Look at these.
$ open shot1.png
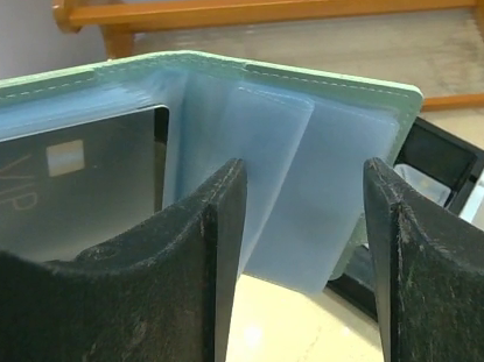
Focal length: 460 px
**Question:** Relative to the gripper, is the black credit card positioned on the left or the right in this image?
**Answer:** left

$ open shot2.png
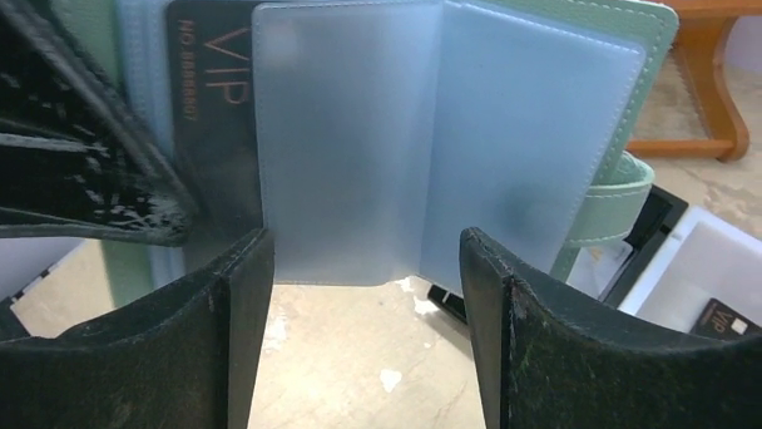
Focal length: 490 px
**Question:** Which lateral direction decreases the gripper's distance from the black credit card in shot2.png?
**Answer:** left

